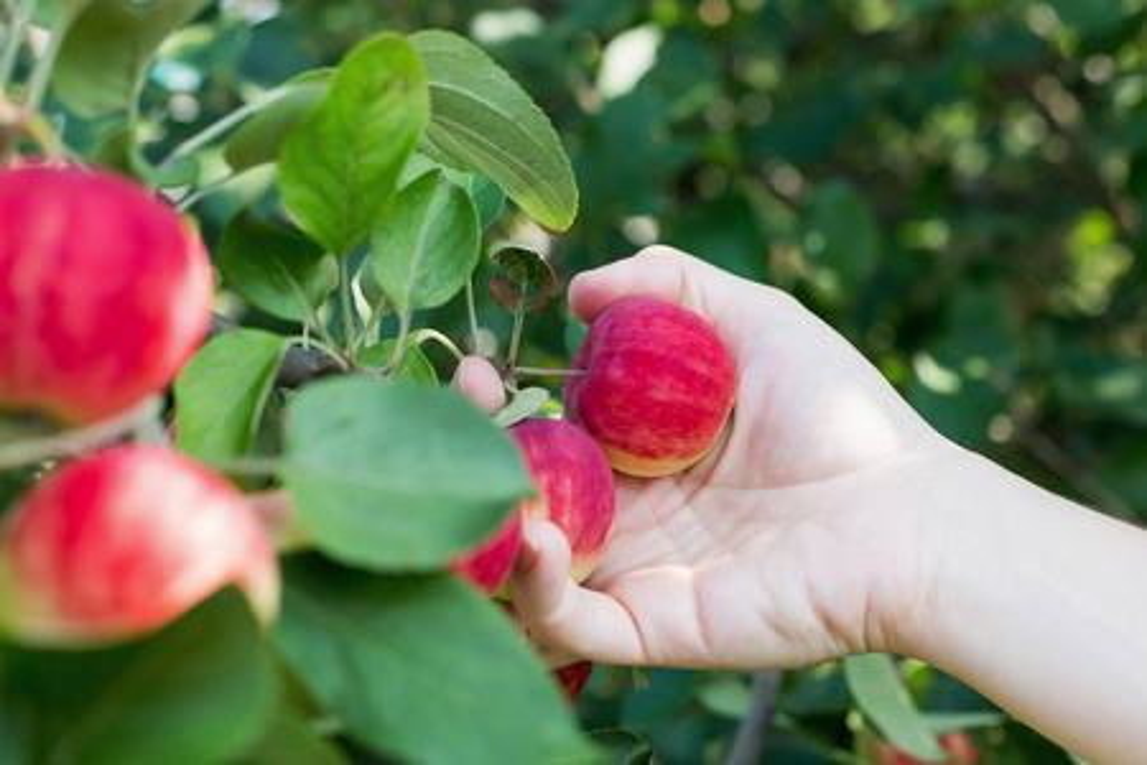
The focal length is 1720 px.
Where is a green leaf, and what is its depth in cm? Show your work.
Location: (396, 473)
Endpoints: (286, 447), (528, 493)
Size in pixels = √((528 - 286)² + (493 - 447)²) = 246 px
True size ≈ 5.5 cm
Depth = focal length × true size / size in pixels = 1720 × 5.5 / 246 = 38.5 cm
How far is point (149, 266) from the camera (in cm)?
37.5
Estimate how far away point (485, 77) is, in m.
0.497
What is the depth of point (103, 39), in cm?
43.5
